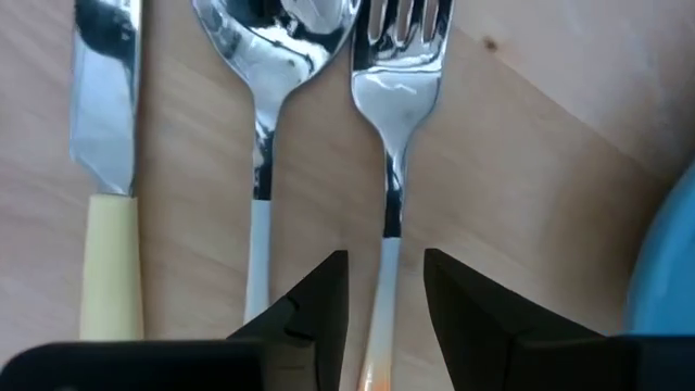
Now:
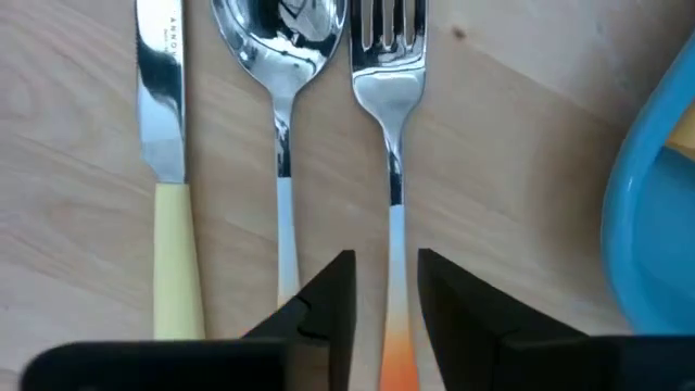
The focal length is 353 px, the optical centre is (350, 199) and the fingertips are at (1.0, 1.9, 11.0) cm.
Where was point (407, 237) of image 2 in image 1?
[398, 272]
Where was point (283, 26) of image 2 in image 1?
[279, 8]
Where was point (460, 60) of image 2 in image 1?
[487, 75]
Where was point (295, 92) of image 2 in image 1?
[286, 95]
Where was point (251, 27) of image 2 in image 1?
[233, 4]
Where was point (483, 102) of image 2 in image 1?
[505, 126]
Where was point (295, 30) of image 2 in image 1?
[294, 16]
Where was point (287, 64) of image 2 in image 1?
[278, 59]
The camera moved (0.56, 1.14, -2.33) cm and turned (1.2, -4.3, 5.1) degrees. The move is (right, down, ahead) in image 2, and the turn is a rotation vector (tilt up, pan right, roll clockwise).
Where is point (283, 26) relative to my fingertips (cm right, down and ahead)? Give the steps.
In image 1: (279, 8)
Lens distortion: small
Without the rotation = (279, 8) rotated by (-1.2, 4.3, -5.1) degrees = (291, 26)
Shift in x = 291 - 283 = 8 px, too small to triangulate
Estimated depth ≈ 10.9 cm
Right of the camera = (x - centre x) · depth / focal length = (283 - 350) · 10.9 / 353 = -2.1 cm
Down from the camera = (y - centre y) · depth / focal length = (26 - 199) · 10.9 / 353 = -5.3 cm
Offset = (right, down, depth) - fingertips = (-2.1, -5.3, 10.9) - (1.0, 1.9, 11.0) = (-3.1, -7.2, -0.1) cm
Between the fingers? no
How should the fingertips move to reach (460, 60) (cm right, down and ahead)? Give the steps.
In image 1: (487, 75)
Lens distortion: small
Without the rotation = (487, 75) rotated by (-1.2, 4.3, -5.1) degrees = (506, 66)
Shift in x = 506 - 460 = 46 px
Pixels from centre = 506 - 350 = 156 px
Depth = (focal length · move right - pixels from centre · move ahead) / shift = (353 · 0.56 - 156 · (-2.33)) / 46 = (197.68 - (-363.48)) / 46 = 561.16 / 46 = 12.2 cm
Right of the camera = (x - centre x) · depth / focal length = (460 - 350) · 12.2 / 353 = 3.8 cm
Down from the camera = (y - centre y) · depth / focal length = (60 - 199) · 12.2 / 353 = -4.8 cm
Offset = (right, down, depth) - fingertips = (3.8, -4.8, 12.2) - (1.0, 1.9, 11.0) = (2.8, -6.7, 1.2) cm
Between the fingers? no
